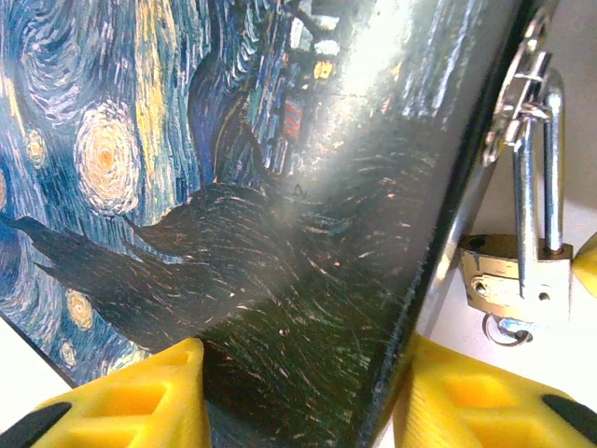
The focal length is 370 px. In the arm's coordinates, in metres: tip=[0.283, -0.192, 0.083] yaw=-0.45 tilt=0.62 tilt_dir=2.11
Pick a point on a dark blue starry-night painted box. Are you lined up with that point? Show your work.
Dark blue starry-night painted box: at (233, 233)
Spot straight below the gripper: (305, 360)
Gap right in the picture ~ -0.011 m
Gap up in the picture ~ 0.034 m
Picture right, in the arm's axes = (cos(yaw), sin(yaw)) = (cos(-0.45), sin(-0.45)) = (0.900, -0.435)
Picture up, in the arm's axes = (-sin(yaw), cos(yaw)) = (0.435, 0.900)
Move = gap right * picture right + gap up * picture up = -0.011 * (0.900, -0.435) + 0.034 * (0.435, 0.900) = (0.005, 0.035) m
Goal = tip + move = (0.283, -0.192) + (0.005, 0.035) = (0.288, -0.157) m
Distance to move = sqrt(0.005**2 + 0.035**2) = 0.035 m
Lined up (within 0.02 m)? 0.035 >= 0.02, so no
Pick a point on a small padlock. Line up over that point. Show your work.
Small padlock: at (516, 280)
Spot straight below the gripper: (305, 360)
Gap right in the picture ~ 0.045 m
Gap up in the picture ~ 0.017 m
Picture right, in the arm's axes = (cos(yaw), sin(yaw)) = (cos(-0.45), sin(-0.45)) = (0.900, -0.435)
Picture up, in the arm's axes = (-sin(yaw), cos(yaw)) = (0.435, 0.900)
Move = gap right * picture right + gap up * picture up = 0.045 * (0.900, -0.435) + 0.017 * (0.435, 0.900) = (0.048, -0.004) m
Goal = tip + move = (0.283, -0.192) + (0.048, -0.004) = (0.331, -0.196) m
Distance to move = sqrt(0.048**2 + (-0.004)**2) = 0.048 m
Lined up to begin with (within 0.02 m)? 0.048 >= 0.02, so no
